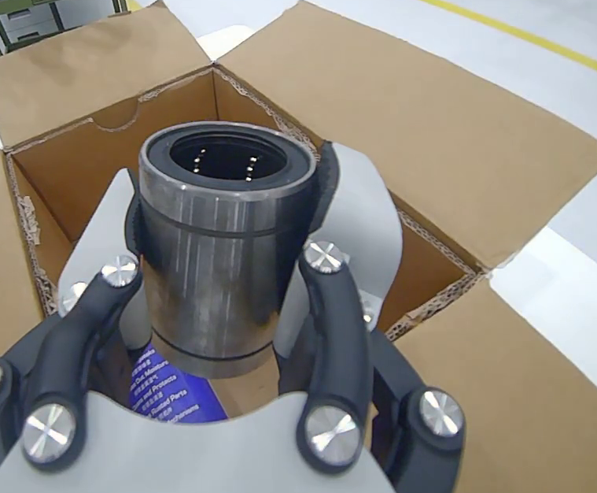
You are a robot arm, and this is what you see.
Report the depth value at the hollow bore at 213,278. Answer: 4.0 in
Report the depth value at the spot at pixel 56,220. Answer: 14.2 in
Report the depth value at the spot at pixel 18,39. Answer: 53.0 in
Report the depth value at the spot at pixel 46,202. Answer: 13.2 in
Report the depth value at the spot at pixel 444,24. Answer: 74.9 in
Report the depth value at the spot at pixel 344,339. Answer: 3.0 in
